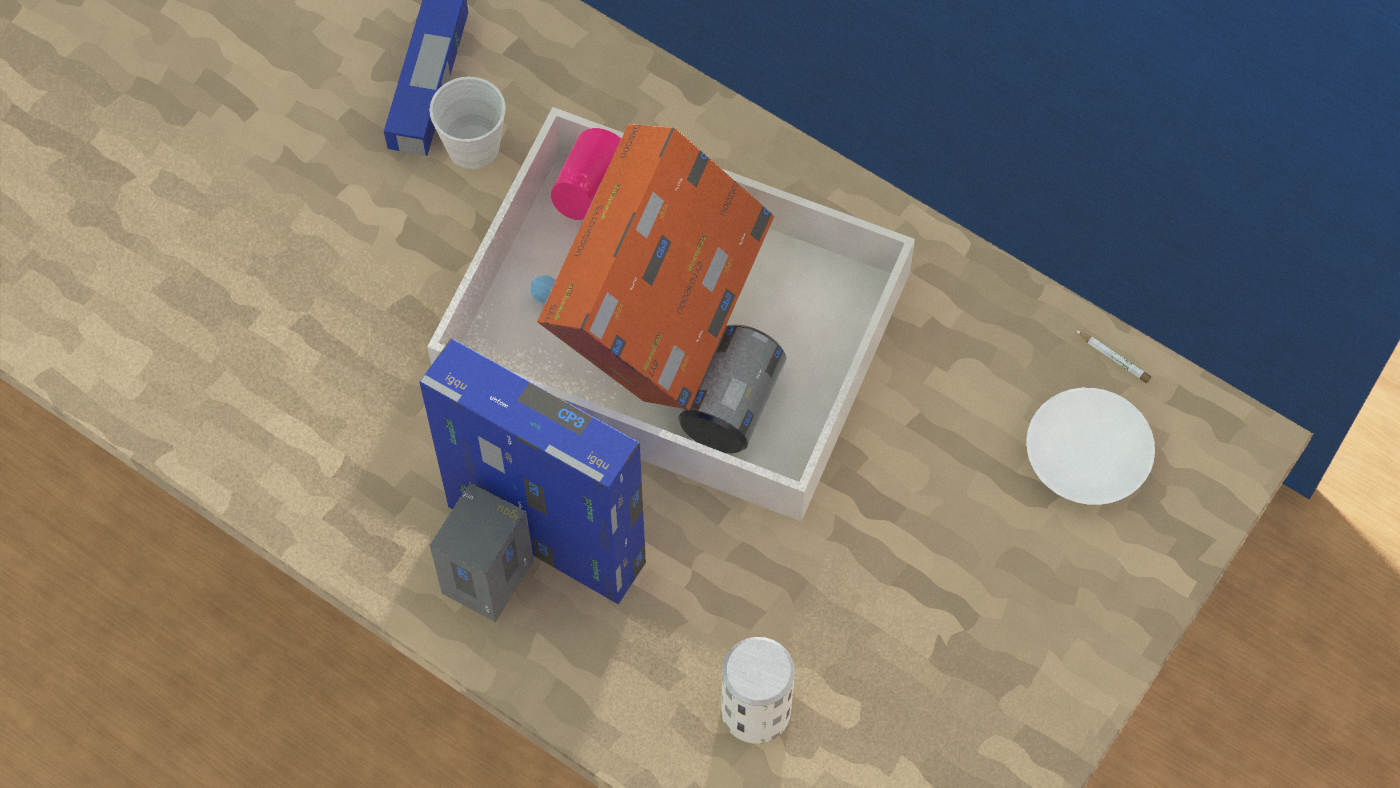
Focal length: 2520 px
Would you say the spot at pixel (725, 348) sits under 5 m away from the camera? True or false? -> true
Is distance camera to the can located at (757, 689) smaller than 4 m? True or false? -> true
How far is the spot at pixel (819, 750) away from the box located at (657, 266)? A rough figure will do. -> It comes to 0.5 m.
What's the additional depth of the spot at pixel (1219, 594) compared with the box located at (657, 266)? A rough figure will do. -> The gap is 0.9 m.
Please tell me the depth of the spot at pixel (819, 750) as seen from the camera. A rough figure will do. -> Its depth is about 2.4 m.
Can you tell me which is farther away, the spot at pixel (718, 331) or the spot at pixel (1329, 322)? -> The spot at pixel (1329, 322) is deeper.
